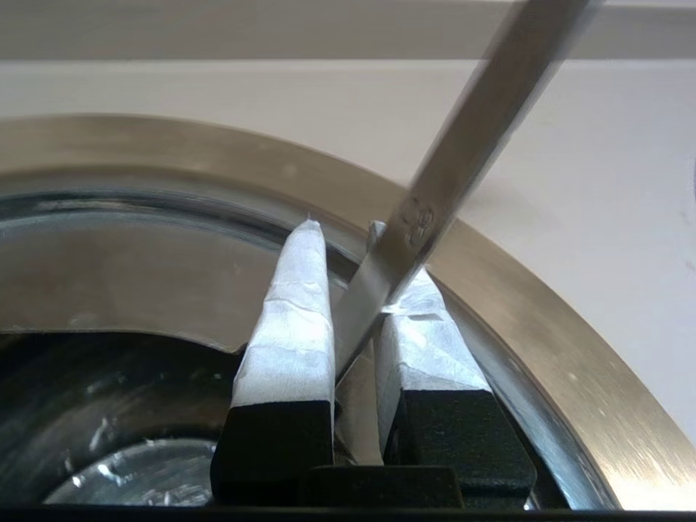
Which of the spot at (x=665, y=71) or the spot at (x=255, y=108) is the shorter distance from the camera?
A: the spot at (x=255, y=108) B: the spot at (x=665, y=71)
A
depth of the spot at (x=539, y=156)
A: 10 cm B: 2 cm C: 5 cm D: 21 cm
D
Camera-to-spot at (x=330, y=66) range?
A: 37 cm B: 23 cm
B
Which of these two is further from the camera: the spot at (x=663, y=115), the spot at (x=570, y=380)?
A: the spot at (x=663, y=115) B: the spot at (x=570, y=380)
A
